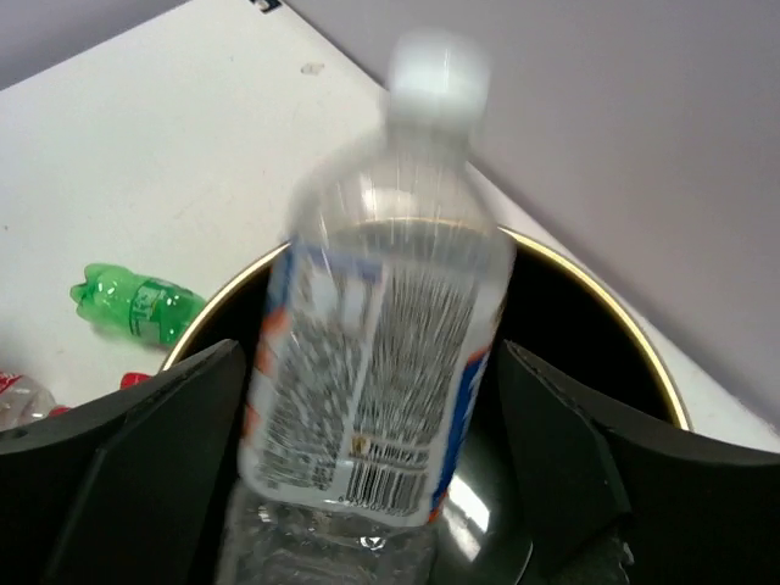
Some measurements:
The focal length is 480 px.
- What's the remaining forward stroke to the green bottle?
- 19.7 centimeters
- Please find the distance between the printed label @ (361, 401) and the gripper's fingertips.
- 2.2 centimeters
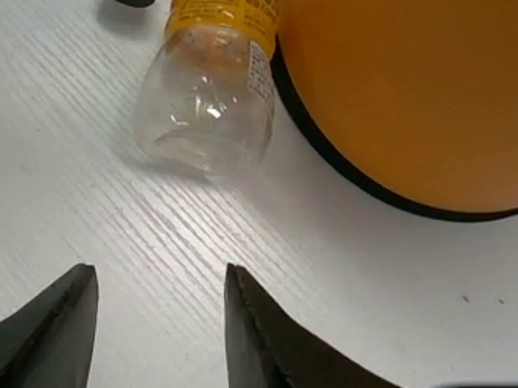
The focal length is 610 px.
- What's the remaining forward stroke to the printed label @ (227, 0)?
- 17.8 centimeters
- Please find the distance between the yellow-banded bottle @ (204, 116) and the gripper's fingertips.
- 14.5 centimeters
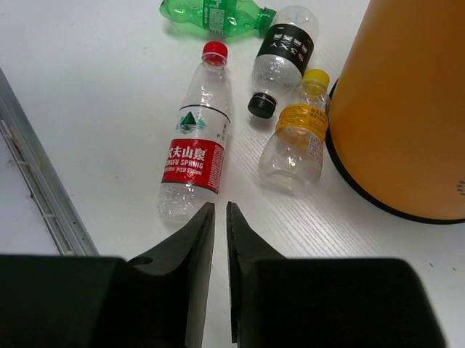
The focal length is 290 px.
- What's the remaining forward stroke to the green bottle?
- 31.9 centimeters
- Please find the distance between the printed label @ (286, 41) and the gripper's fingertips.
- 25.4 centimeters
